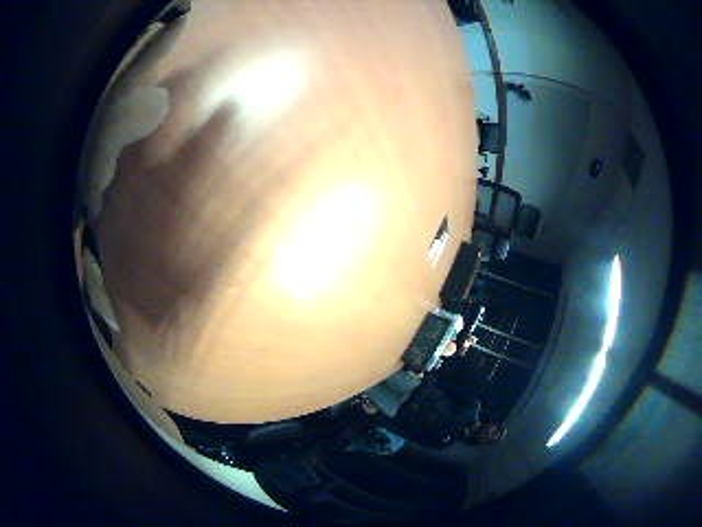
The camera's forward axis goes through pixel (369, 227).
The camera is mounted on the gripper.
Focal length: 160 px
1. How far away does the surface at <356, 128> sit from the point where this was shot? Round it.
19cm
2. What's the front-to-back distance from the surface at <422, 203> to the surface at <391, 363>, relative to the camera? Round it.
25cm
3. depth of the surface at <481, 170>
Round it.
134cm
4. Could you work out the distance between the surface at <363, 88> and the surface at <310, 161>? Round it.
13cm
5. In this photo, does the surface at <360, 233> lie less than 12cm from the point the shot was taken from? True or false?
false
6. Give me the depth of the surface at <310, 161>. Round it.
16cm
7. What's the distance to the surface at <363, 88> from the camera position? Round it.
18cm
